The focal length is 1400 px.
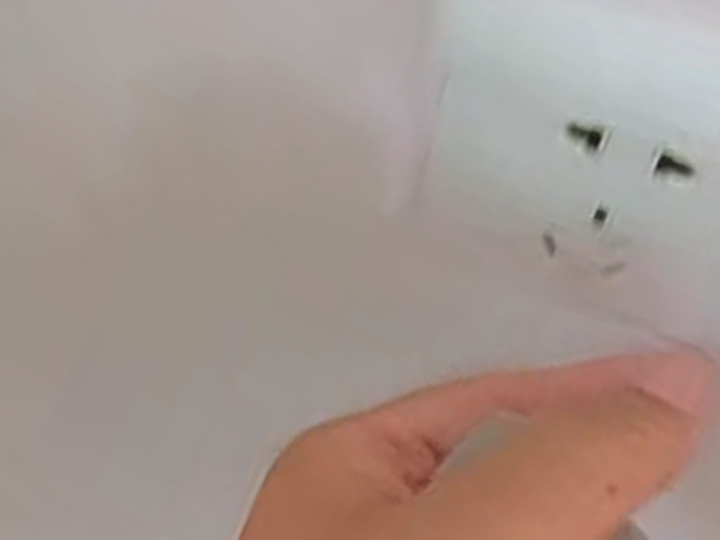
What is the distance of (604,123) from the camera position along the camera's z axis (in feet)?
0.83

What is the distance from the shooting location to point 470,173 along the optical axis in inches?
10.92

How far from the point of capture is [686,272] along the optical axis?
0.916 feet

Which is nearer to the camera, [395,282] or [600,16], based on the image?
[600,16]

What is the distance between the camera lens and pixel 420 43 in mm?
258

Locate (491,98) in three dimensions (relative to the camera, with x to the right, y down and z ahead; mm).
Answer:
(24, -32, 260)

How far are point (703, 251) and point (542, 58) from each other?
52 mm

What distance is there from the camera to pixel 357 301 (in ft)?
1.02

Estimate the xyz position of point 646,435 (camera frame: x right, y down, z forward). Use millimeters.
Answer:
(47, 27, 240)

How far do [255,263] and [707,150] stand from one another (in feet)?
0.39

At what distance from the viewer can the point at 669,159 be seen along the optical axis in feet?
0.84

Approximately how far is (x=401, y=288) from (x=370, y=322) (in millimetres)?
12

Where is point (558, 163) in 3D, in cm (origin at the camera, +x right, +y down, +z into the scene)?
(3.7, -2.0, 26.6)

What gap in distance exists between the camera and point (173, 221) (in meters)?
0.34

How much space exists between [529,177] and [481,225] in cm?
2.0

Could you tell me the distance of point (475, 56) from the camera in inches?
10.00

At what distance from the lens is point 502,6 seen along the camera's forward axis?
0.25 m

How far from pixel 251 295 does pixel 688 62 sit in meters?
0.13

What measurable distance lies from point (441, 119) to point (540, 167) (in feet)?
0.07
